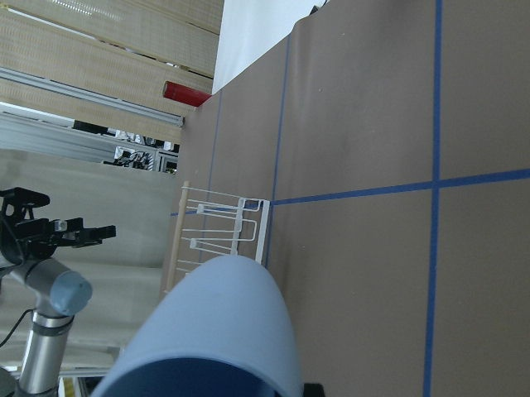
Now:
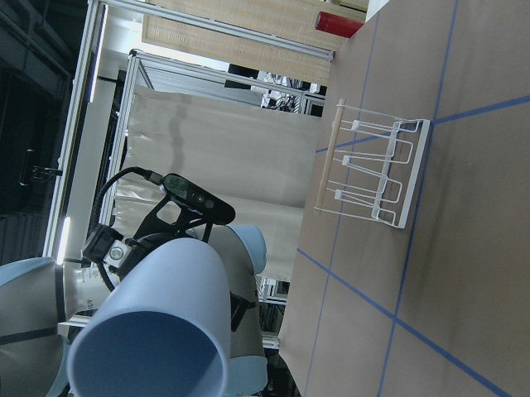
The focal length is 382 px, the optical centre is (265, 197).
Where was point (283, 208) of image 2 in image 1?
[140, 271]
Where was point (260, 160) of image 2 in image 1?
[112, 221]
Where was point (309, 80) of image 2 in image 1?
[162, 138]
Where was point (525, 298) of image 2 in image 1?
[353, 378]
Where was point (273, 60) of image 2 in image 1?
[122, 120]
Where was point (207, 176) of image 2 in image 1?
hidden
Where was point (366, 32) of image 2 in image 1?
[212, 106]
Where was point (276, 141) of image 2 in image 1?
[129, 199]
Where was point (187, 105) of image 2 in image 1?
[21, 162]
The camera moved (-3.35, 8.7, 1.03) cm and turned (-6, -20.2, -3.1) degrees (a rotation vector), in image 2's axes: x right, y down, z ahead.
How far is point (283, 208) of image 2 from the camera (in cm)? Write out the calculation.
Match in image 1: (140, 271)
Lens distortion: small
Corrected for the turn = (140, 271) rotated by (6, 20.2, 3.1) degrees = (277, 224)
Disparity in y = 224 - 208 = 16 px
Pixels from centre = 224 - 197 = 27 px
Depth = (focal length × move down - pixels from centre × move ahead) / disparity = (382 × 8.7 - 27 × 1.03) / 16 = (3323.4 - 27.81) / 16 = 3295.59 / 16 = 206.0 cm
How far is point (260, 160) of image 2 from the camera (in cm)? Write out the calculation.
Match in image 1: (112, 221)
Lens distortion: small
Corrected for the turn = (112, 221) rotated by (6, 20.2, 3.1) degrees = (254, 176)
Disparity in y = 176 - 160 = 16 px
Pixels from centre = 176 - 197 = -21 px
Depth = (focal length × move down - pixels from centre × move ahead) / disparity = (382 × 8.7 - (-21) × 1.03) / 16 = (3323.4 - (-21.63)) / 16 = 3345.03 / 16 = 209.1 cm
